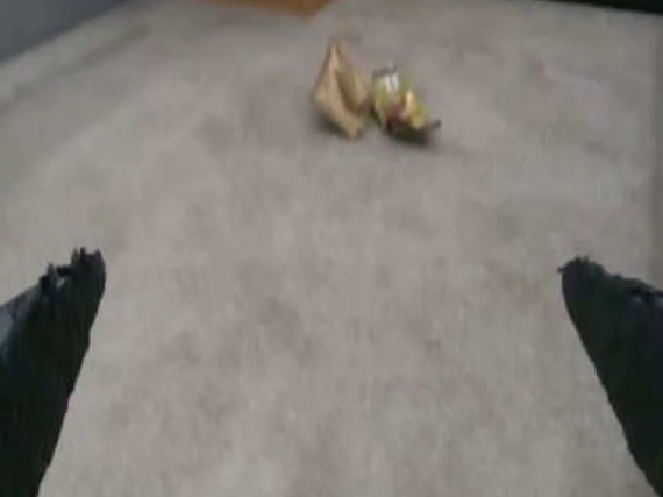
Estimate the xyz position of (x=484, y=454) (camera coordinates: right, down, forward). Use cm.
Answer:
(12.4, 12.7, 46.8)

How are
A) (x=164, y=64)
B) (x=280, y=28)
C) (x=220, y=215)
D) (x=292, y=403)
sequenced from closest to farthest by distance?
1. (x=292, y=403)
2. (x=220, y=215)
3. (x=164, y=64)
4. (x=280, y=28)

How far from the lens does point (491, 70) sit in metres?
1.07

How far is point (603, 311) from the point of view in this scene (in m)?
0.12

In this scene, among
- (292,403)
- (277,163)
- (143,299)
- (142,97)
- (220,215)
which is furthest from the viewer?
(142,97)

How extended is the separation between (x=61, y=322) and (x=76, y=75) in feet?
3.50

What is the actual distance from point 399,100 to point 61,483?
2.113 ft

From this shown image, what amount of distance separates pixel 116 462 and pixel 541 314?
1.385 ft

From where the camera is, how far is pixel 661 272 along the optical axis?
0.65 metres

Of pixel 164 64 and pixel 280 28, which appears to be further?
pixel 280 28

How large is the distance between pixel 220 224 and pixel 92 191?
19.3 cm

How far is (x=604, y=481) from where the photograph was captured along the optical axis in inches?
17.87

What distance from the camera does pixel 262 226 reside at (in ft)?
2.28

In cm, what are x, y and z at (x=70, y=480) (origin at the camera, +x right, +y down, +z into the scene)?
(-20.8, 13.8, 43.0)

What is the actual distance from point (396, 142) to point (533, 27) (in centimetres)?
56.0

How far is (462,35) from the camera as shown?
1.21 m

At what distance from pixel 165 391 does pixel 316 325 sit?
0.16m

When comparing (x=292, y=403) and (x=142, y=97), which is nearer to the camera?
(x=292, y=403)

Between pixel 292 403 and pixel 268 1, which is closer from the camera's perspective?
pixel 292 403

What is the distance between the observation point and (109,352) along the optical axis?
0.53m

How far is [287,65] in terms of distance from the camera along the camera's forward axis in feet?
3.52

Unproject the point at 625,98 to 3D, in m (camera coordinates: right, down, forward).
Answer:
(0.486, -0.187, 0.984)

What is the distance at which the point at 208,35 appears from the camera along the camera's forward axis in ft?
3.94
